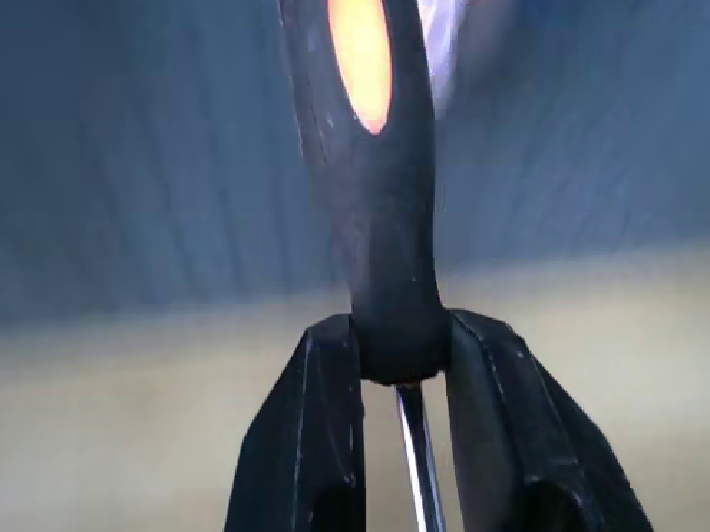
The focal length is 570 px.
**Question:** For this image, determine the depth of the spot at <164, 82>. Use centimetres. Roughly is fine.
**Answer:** 23 centimetres

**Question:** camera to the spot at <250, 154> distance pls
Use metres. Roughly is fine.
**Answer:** 0.26 metres

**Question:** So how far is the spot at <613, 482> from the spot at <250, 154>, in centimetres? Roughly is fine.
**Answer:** 23 centimetres

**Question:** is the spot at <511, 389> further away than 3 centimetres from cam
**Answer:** yes

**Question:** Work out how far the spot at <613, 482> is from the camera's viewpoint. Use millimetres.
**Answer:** 64 millimetres

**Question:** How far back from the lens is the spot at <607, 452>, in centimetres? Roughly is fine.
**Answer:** 7 centimetres

